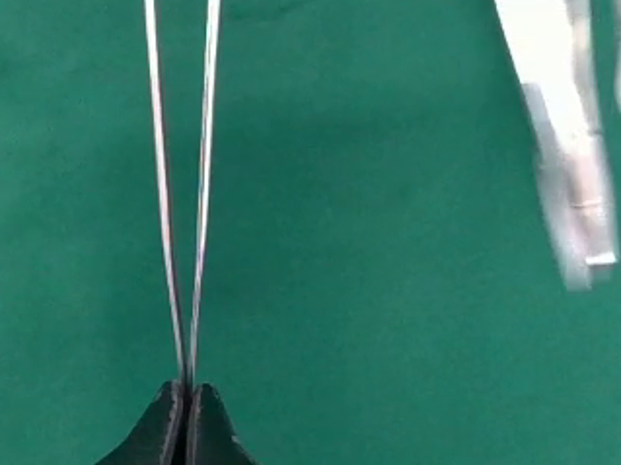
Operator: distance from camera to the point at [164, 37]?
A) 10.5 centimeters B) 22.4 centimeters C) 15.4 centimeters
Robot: B
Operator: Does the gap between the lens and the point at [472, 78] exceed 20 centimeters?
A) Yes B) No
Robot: A
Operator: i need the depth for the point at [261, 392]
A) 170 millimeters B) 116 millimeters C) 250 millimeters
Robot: C
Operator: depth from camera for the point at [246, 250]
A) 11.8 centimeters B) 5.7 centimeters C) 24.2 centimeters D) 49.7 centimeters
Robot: C
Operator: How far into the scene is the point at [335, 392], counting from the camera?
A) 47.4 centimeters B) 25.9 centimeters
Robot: B
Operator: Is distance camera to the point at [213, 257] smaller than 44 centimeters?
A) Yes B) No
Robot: A
